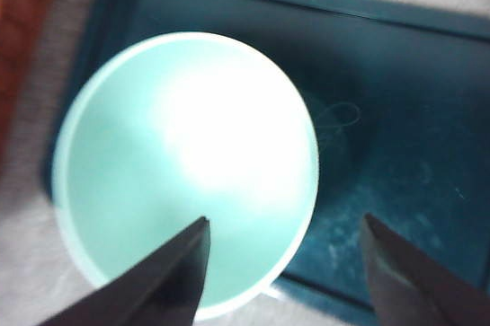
the dark tray at [420, 170] L/R = right
left/right shift for the bowl at [187, 170] = left: 0.05 m
fingertips to the dark tray at [420, 170] along approach axis = 0.08 m
